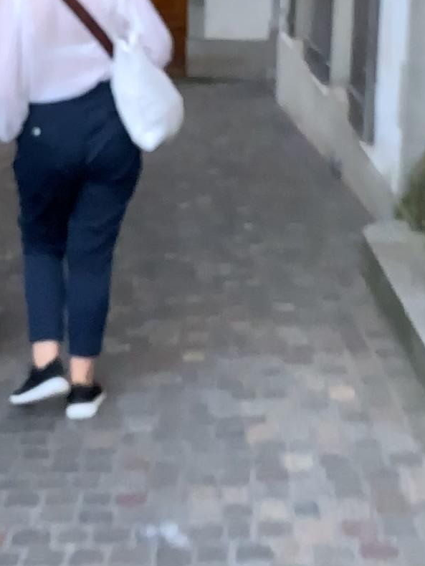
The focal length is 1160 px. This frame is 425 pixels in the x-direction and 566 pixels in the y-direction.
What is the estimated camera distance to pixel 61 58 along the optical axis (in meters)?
3.37

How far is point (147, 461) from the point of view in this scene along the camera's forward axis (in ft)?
11.2

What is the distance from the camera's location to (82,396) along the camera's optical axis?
376cm

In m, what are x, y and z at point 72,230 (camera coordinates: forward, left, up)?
(3.62, 0.44, 0.17)

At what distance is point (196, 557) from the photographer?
2.87m

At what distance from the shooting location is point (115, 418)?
3.75 meters

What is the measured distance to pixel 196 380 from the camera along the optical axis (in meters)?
4.05

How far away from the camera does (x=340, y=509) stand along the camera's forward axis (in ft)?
10.2

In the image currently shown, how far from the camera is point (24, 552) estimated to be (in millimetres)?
2913

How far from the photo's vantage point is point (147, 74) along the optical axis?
11.1ft
